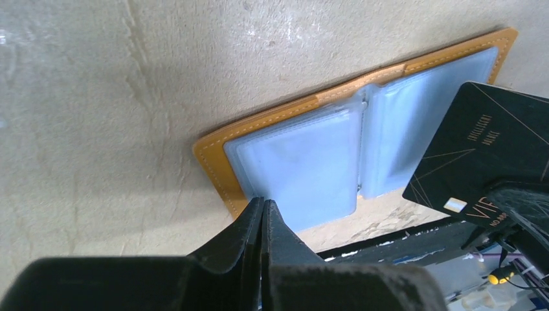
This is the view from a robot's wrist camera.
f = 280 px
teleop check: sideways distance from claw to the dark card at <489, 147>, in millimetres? 107 millimetres right
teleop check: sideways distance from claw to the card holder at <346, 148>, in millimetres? 43 millimetres right
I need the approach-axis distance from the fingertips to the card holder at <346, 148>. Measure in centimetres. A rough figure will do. 2 centimetres
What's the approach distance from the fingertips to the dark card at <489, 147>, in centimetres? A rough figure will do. 1 centimetre
